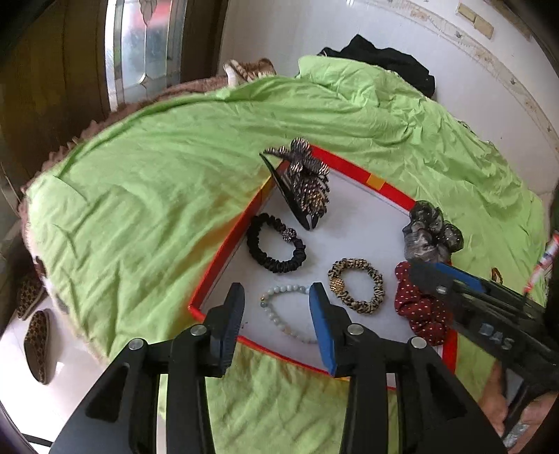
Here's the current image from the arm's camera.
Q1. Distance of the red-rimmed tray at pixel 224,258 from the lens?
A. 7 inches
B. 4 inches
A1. A.

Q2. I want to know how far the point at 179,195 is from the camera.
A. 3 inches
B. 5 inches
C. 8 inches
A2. C.

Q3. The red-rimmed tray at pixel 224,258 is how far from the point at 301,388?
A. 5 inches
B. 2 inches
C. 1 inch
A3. A.

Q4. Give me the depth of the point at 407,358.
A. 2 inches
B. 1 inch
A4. A.

